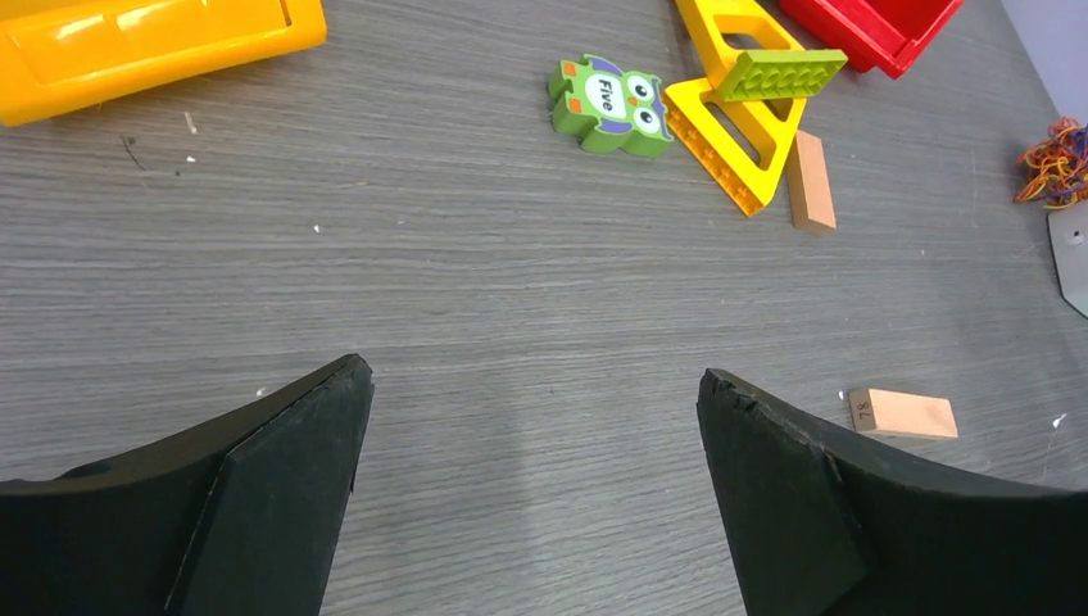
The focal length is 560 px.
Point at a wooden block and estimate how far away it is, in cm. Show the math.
Pixel: (893, 413)
Opposite edges: (902, 435), (905, 394)
Span in pixels = √((905 - 902)² + (435 - 394)²) = 41 px
True span ≈ 2.6 cm
Distance = focal length · true span / span in pixels = 560 · 2.6 / 41 = 35.5 cm
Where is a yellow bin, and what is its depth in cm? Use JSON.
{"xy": [89, 50], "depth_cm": 18.8}
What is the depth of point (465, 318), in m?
0.252
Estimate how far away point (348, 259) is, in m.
0.239
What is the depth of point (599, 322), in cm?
28.1
